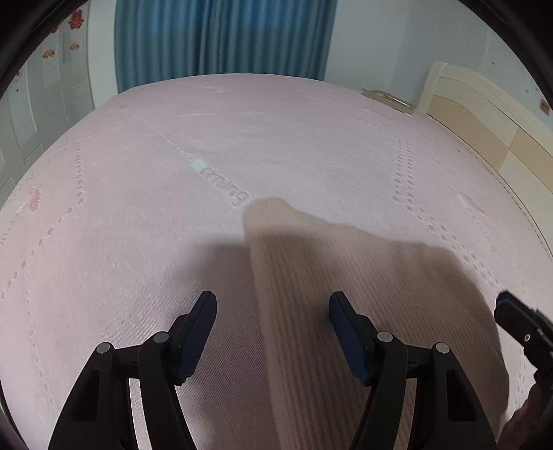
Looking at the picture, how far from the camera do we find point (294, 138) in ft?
1.350

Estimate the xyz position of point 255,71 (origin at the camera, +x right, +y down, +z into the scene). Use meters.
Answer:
(-0.160, -1.482, 1.449)

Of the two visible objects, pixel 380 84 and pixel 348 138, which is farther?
pixel 380 84

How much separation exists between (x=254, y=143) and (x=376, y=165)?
249mm

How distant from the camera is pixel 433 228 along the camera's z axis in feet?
0.930

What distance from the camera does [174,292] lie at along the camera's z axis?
0.591 ft

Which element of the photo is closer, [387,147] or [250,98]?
[387,147]

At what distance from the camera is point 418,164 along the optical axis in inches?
17.43

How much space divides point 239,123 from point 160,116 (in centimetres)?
26.6

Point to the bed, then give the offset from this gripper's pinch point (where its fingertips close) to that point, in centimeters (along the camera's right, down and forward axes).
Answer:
[138, 208], offset (-18.5, -7.7, 11.7)

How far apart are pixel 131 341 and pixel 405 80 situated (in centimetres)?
247.6

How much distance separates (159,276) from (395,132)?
0.798 meters

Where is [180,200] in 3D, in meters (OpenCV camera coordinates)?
(-0.125, -0.051, 0.262)

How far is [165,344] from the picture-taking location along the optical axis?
0.223 feet

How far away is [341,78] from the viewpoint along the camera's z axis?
1.543m

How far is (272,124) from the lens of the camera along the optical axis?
0.454m

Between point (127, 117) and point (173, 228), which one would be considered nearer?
point (173, 228)

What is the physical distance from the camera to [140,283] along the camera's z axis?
182mm
